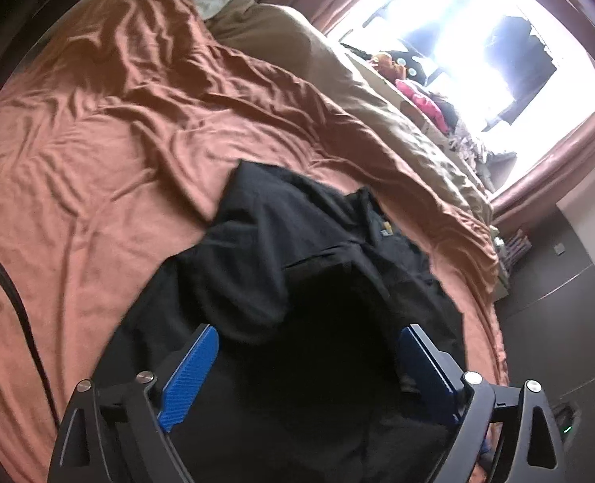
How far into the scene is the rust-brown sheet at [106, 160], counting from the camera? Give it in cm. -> 22.8 cm.
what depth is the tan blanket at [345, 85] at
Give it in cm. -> 71.1 cm.
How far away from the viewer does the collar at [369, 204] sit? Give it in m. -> 0.429 m.
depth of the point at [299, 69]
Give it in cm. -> 62.6 cm.
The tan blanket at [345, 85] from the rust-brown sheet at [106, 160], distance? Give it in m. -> 0.769 m.
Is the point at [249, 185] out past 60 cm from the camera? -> No.
